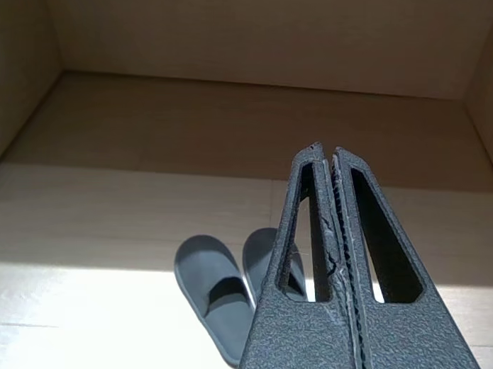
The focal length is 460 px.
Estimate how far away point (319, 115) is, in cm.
126.0
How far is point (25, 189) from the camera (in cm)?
97.5
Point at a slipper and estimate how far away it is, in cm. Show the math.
Pixel: (208, 274)
Edge pixels: (195, 311), (244, 287)
Size in pixels = sqrt((244 - 195)^2 + (311 - 287)^2) = 55 px
True size ≈ 9.4 cm
Distance from the camera = focal length * true size / size in pixels = 460 * 9.4 / 55 = 78.6 cm
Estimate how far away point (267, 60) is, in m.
1.290
